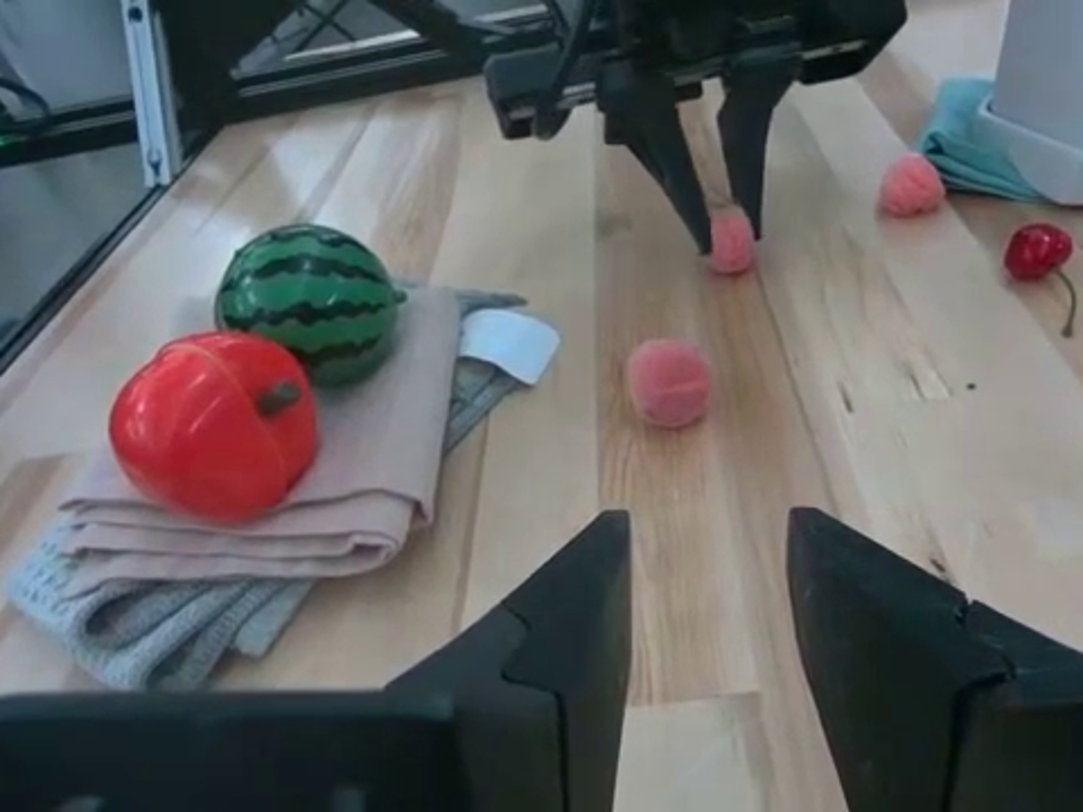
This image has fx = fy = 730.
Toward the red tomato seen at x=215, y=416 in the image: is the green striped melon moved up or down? down
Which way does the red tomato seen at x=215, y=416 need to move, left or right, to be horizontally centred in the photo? right
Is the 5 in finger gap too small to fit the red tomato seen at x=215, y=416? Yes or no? no
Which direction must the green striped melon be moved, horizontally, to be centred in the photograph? right
